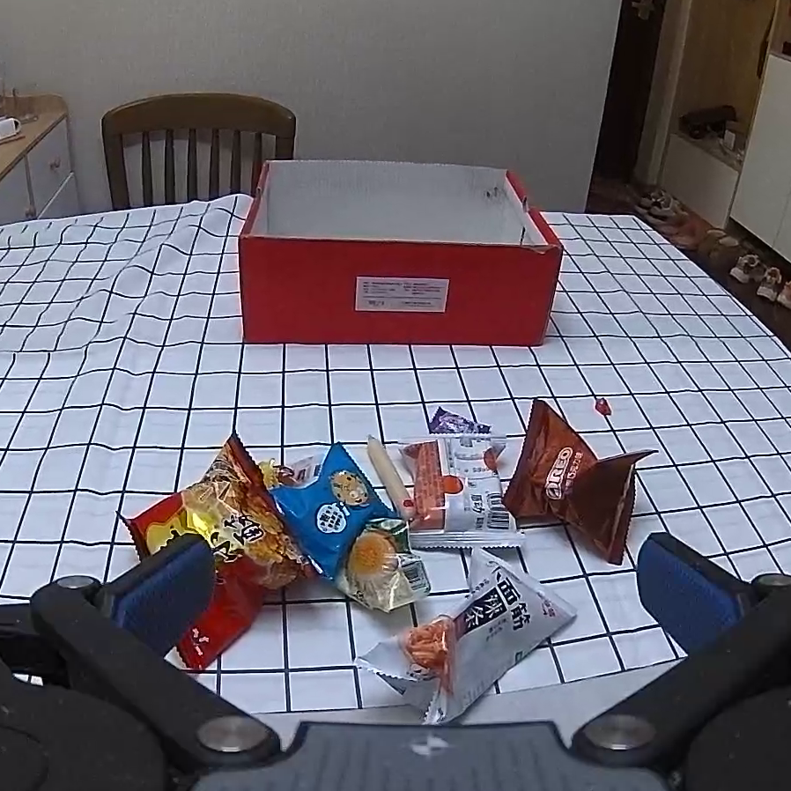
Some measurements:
**Is the red box at (x=348, y=249) too wide for the robot's fingers, which open to 8.4 inches? Answer yes or no.**
Yes

**With the red box at (x=348, y=249) as the fixed target, is the blue cookie pack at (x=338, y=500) moved down or up in the image?**
Up

